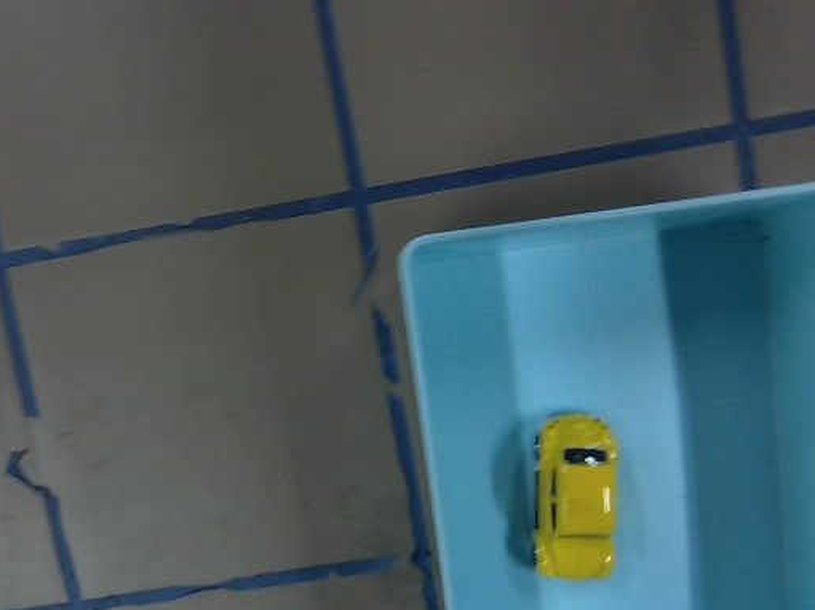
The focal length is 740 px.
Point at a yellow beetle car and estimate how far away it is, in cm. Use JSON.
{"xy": [579, 451], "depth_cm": 44.3}
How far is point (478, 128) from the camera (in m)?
0.45
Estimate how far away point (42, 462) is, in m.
0.49
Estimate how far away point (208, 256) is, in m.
0.47
